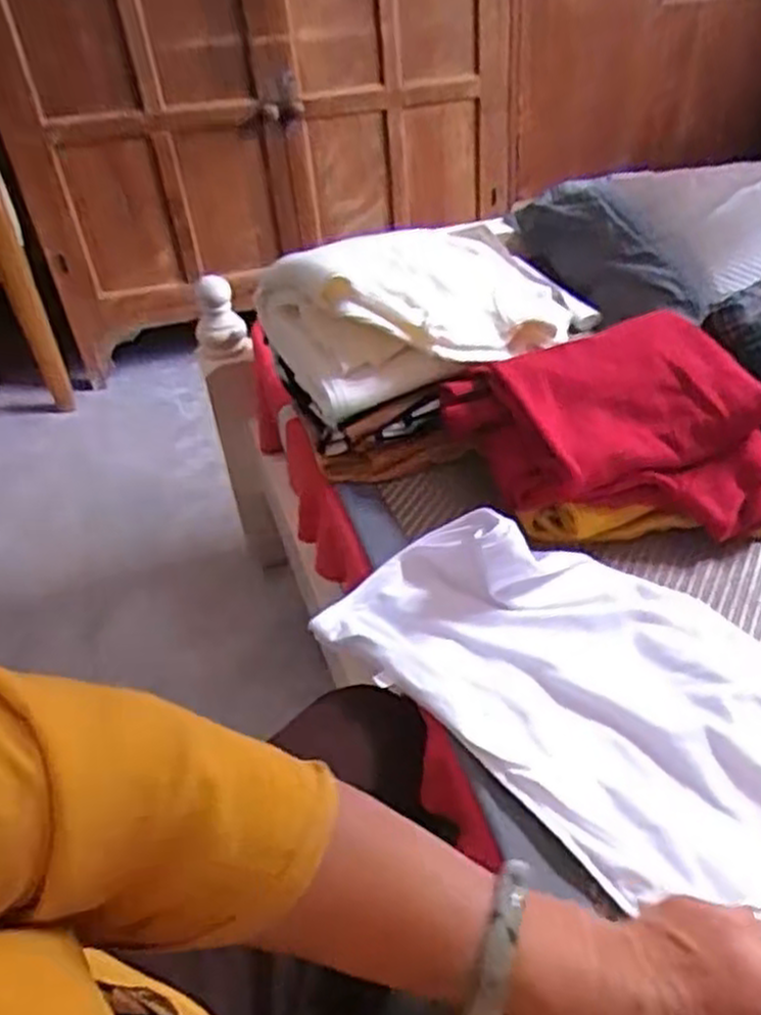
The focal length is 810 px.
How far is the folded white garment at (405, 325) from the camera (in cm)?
79.8
